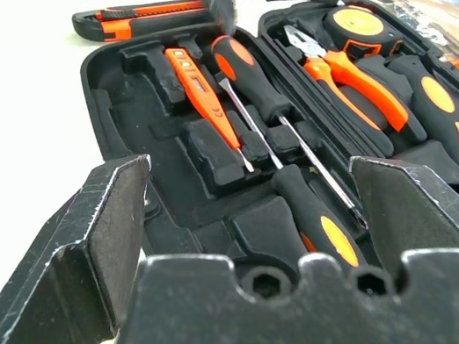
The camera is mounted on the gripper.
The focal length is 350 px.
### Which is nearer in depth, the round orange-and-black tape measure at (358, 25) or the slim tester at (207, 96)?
For the round orange-and-black tape measure at (358, 25) versus the slim tester at (207, 96), closer to the camera is the slim tester.

